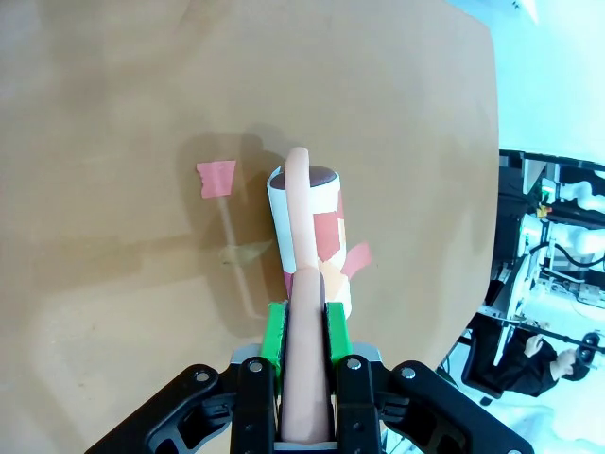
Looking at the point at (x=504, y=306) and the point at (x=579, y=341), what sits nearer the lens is the point at (x=579, y=341).
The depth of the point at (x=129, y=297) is 16 centimeters.
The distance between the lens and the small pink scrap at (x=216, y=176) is 19 centimeters.
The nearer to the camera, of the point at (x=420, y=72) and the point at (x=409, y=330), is the point at (x=420, y=72).
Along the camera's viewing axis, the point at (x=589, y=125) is 81 centimeters out.
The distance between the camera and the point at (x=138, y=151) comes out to 15 centimeters.
